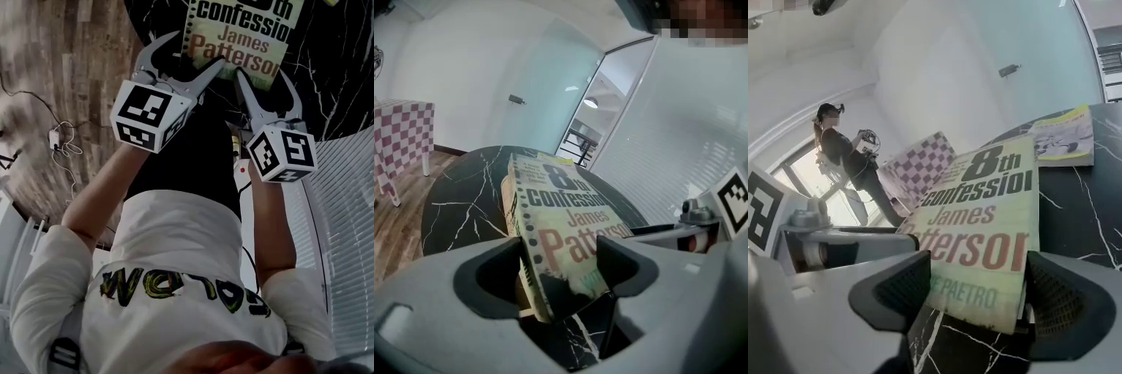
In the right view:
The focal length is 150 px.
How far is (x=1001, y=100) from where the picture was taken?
49.80 inches

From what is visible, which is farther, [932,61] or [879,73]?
[879,73]

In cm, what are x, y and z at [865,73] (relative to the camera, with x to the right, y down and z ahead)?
(-130.7, -186.4, 217.2)

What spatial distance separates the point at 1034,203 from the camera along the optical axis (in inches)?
3.50

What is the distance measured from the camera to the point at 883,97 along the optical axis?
225.6 cm

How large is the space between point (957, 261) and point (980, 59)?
1.705 metres

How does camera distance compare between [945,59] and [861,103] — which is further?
[861,103]

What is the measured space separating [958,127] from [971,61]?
80.8cm

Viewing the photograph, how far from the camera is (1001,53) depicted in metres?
0.979

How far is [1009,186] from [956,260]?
0.071 meters

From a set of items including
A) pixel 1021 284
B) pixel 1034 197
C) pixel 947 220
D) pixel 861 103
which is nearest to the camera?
pixel 1021 284

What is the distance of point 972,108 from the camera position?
1515 millimetres

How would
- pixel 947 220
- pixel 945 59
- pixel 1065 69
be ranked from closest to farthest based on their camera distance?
pixel 947 220 < pixel 1065 69 < pixel 945 59

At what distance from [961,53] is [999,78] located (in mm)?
483

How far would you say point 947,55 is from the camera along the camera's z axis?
1290mm

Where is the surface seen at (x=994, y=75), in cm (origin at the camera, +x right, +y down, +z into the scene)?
(50.9, -110.9, 114.9)

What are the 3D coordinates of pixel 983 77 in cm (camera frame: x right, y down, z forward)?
(42.0, -111.8, 122.3)

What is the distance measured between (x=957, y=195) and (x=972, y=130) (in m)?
1.760

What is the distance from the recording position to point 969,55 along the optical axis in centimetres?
115.9

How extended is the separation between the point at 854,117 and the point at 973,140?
236.7 cm

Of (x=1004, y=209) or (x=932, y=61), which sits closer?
(x=1004, y=209)

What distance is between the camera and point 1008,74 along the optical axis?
106.1 centimetres

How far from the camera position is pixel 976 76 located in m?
1.258
